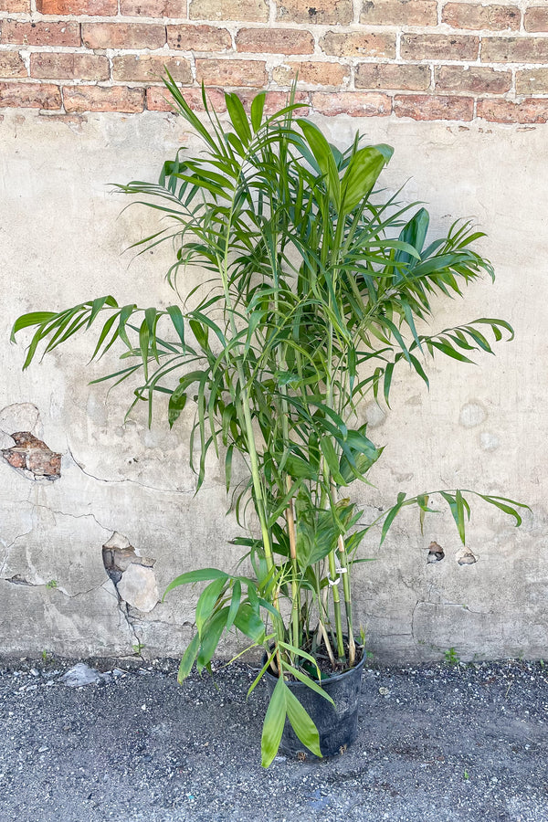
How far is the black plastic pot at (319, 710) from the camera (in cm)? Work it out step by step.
Opposite edges: (363, 653), (282, 752)
Real span ≈ 37.7 cm
Apparent span = √((363 − 282)² + (752 − 653)²) = 128 px
Focal length ≈ 630 px
Depth = focal length × real span ÷ apparent span = 630 × 37.7 ÷ 128 = 185.6 cm
